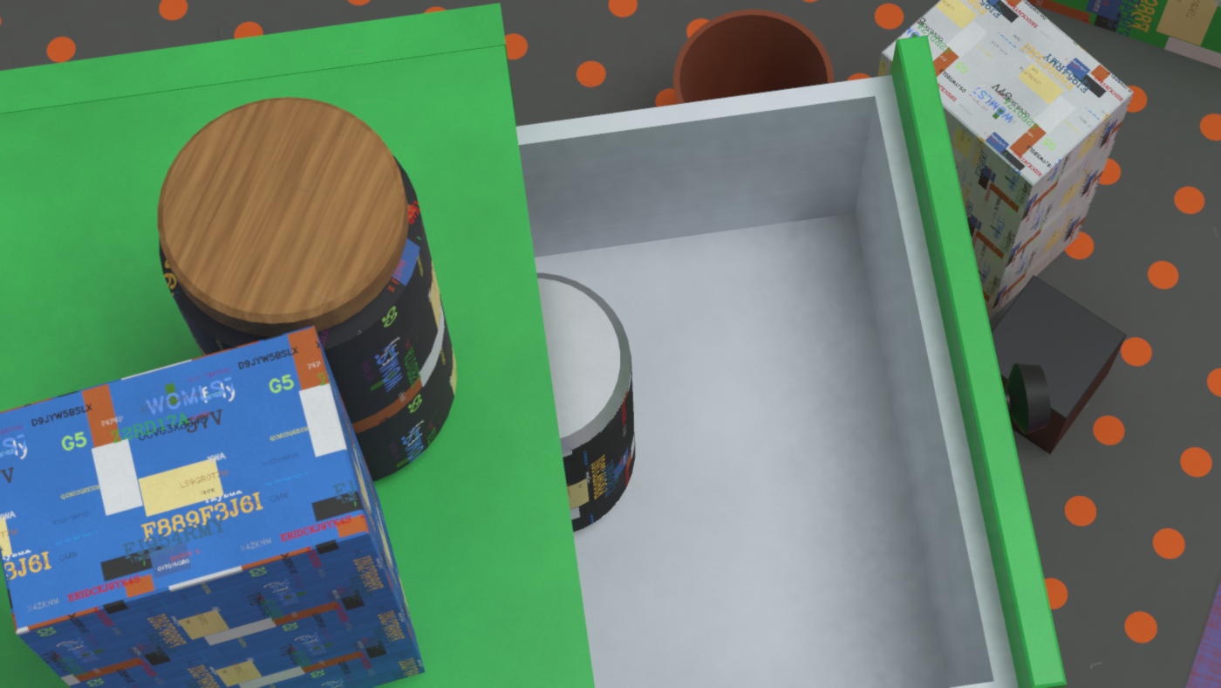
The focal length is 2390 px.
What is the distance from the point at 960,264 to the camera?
0.872 m

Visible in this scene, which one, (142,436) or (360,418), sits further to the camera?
(360,418)

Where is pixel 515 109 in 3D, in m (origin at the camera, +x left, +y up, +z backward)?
(0.050, 0.123, -1.251)

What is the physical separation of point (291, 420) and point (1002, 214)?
0.517 meters

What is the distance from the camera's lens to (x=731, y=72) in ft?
3.959

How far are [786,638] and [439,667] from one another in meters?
0.205

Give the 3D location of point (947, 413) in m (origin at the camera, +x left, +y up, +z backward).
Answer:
(-0.124, -0.026, -0.879)

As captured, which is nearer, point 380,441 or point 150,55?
point 380,441

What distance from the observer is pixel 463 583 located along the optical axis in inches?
31.98

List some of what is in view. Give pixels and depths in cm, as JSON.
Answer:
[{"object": "jar", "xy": [316, 255], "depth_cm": 69.3}, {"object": "box", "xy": [202, 530], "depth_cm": 65.2}]

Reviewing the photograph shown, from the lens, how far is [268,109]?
2.332ft

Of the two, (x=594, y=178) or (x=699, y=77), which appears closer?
(x=594, y=178)

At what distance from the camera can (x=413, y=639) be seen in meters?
0.778

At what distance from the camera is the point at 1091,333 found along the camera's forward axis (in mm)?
1141

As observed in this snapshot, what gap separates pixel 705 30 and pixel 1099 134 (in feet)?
0.668

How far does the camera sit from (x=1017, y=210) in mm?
1082

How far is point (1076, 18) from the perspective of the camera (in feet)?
4.135

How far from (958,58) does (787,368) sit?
0.577 feet
